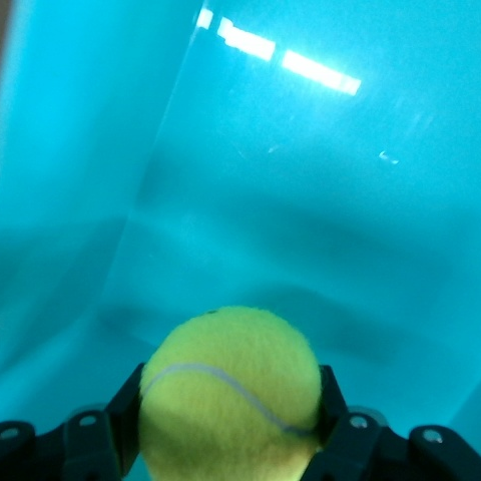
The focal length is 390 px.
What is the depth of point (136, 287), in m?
0.216
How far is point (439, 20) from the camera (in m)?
0.172
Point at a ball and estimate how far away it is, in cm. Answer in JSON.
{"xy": [230, 385], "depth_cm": 11.9}
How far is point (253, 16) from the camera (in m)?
0.173
